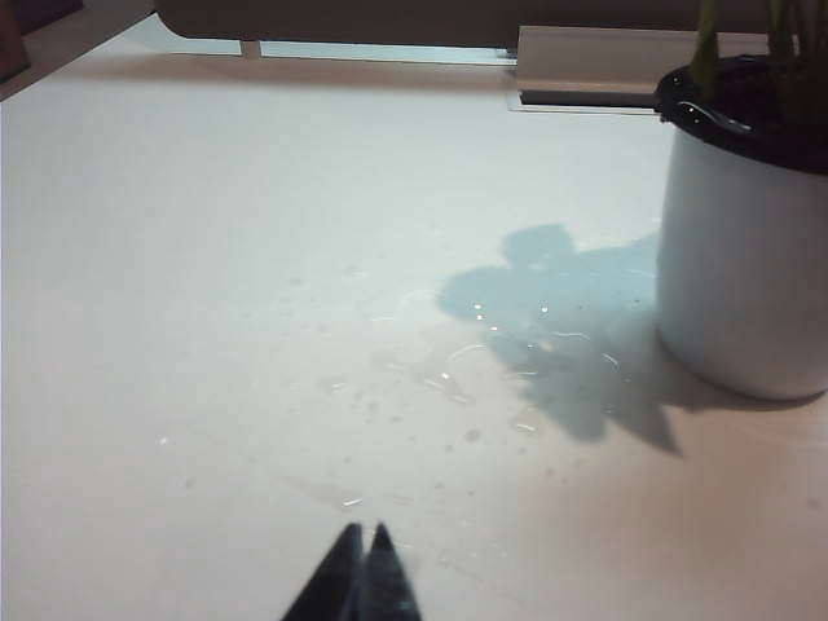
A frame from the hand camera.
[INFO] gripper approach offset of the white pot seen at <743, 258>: 15.1 centimeters.
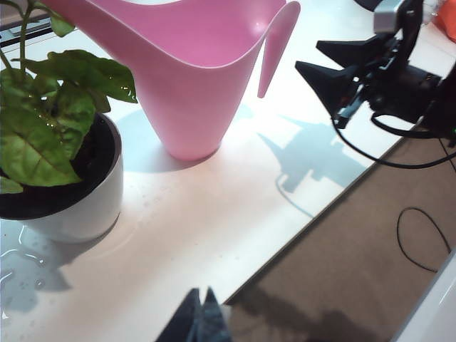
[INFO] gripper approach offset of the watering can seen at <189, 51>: 36.7 centimeters.
